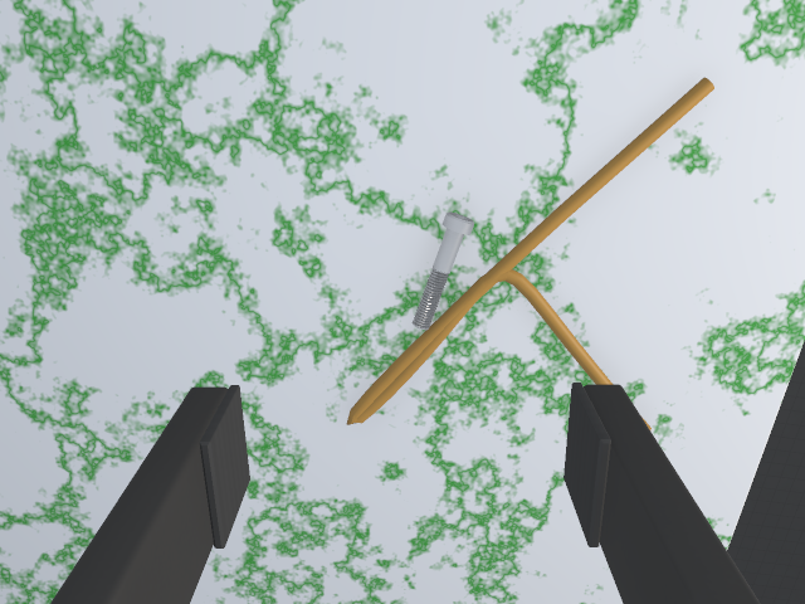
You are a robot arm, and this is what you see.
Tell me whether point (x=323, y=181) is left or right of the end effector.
left

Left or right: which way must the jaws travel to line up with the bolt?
right

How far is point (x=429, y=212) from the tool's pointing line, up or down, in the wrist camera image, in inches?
up: 0.6 inches

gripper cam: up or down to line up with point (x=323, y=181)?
up

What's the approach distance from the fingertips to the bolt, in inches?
5.4 inches

